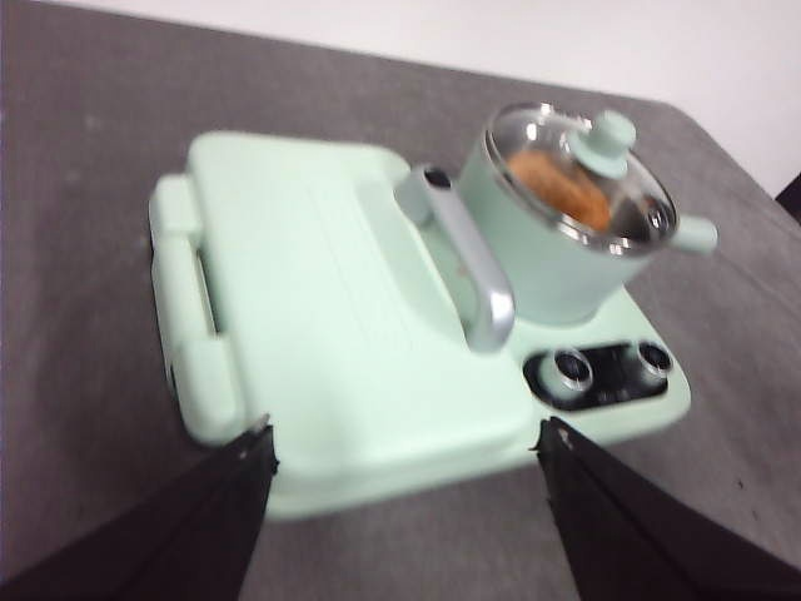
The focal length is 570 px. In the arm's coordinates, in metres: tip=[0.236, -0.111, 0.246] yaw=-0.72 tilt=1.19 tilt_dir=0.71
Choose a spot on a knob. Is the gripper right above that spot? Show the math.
Knob: at (566, 369)
Where the gripper would land: below the image
Gap right in the image: about 0.160 m
Gap up in the image: about 0.177 m
Image right, in the arm's axes = (cos(yaw), sin(yaw)) = (cos(-0.72), sin(-0.72)) = (0.752, -0.659)
Image up, in the arm's axes = (-sin(yaw), cos(yaw)) = (0.659, 0.752)
Move = gap right * image right + gap up * image up = 0.160 * (0.752, -0.659) + 0.177 * (0.659, 0.752) = (0.237, 0.028) m
New position = tip + move = (0.236, -0.111) + (0.237, 0.028) = (0.473, -0.083) m
Distance to move = sqrt(0.237^2 + 0.028^2) = 0.239 m
Lined up (within 0.02 m)? 0.239 >= 0.02, so no
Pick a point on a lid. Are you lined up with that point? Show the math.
Lid: at (571, 168)
Where the gripper would land: below the image
Gap right in the image: about 0.144 m
Gap up in the image: about 0.294 m
Image right, in the arm's axes = (cos(yaw), sin(yaw)) = (cos(-0.72), sin(-0.72)) = (0.752, -0.659)
Image up, in the arm's axes = (-sin(yaw), cos(yaw)) = (0.659, 0.752)
Move = gap right * image right + gap up * image up = 0.144 * (0.752, -0.659) + 0.294 * (0.659, 0.752) = (0.302, 0.126) m
New position = tip + move = (0.236, -0.111) + (0.302, 0.126) = (0.538, 0.015) m
Distance to move = sqrt(0.302^2 + 0.126^2) = 0.327 m
Lined up (within 0.02 m)? 0.327 >= 0.02, so no
